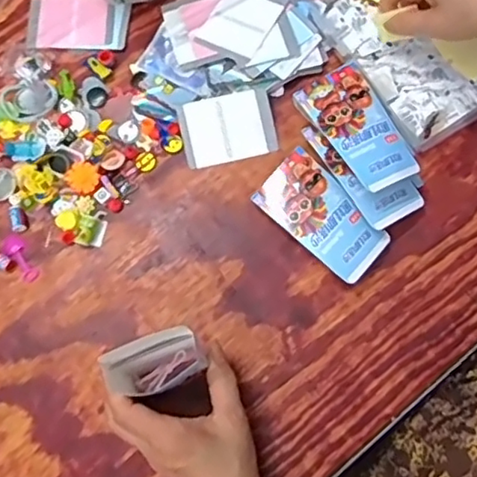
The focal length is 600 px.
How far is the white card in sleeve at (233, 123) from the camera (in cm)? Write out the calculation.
Edges: (182, 137), (273, 118)
True span ≈ 9.0 cm
Apparent span = √((273 − 182)² + (137 − 118)²) = 93 px
Depth = focal length × true span / apparent span = 600 × 9.0 / 93 = 58.1 cm
